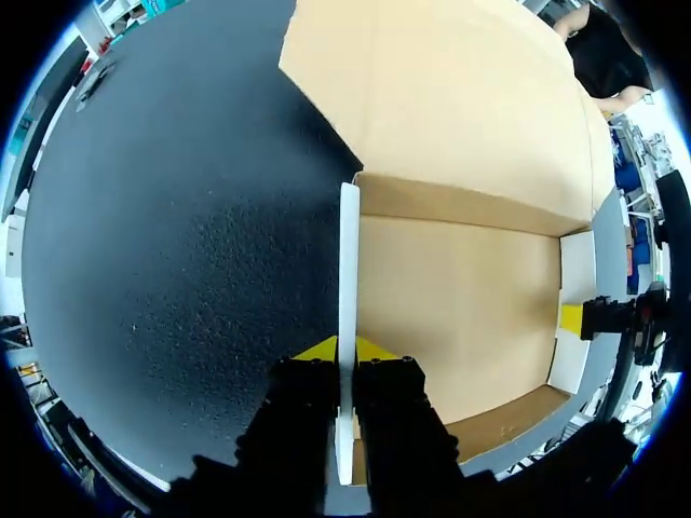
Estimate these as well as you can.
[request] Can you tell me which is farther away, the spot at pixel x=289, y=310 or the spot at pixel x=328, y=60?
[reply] The spot at pixel x=289, y=310 is further away.
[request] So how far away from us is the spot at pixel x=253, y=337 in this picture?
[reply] It's roughly 10.2 cm from the lens.
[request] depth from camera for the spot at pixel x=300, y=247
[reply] Somewhere near 10.9 cm.
